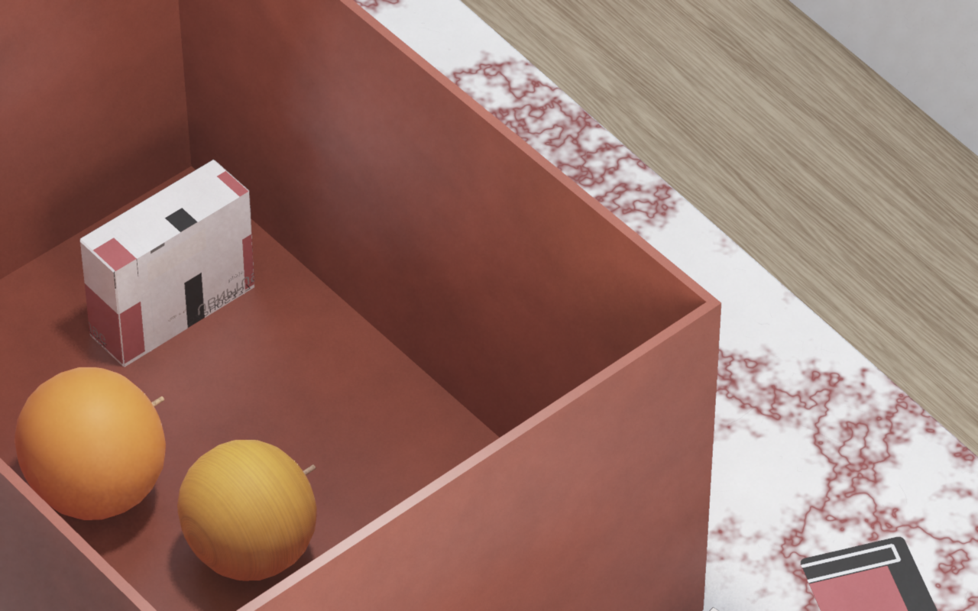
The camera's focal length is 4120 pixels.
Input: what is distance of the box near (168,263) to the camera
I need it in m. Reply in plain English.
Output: The camera is 2.06 metres from the box near (168,263).
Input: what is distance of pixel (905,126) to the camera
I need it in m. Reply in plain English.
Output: The camera is 3.53 metres from pixel (905,126).
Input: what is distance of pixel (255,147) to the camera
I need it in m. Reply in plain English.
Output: The camera is 2.11 metres from pixel (255,147).
